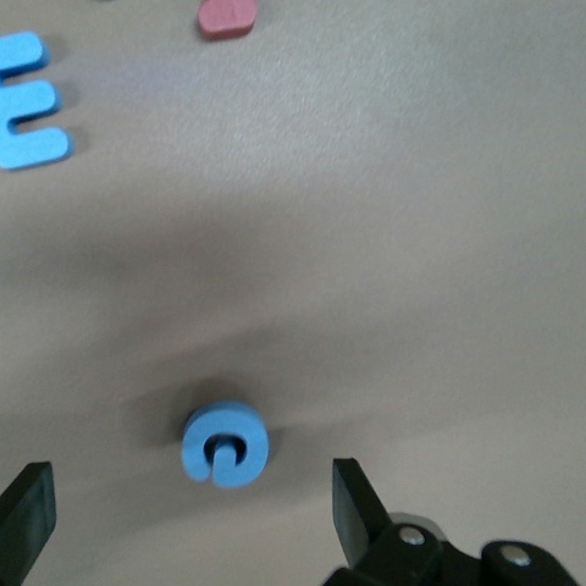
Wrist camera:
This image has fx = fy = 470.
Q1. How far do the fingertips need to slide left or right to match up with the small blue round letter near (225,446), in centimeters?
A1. right by 1 centimeter

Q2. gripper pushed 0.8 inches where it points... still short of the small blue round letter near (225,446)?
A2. no

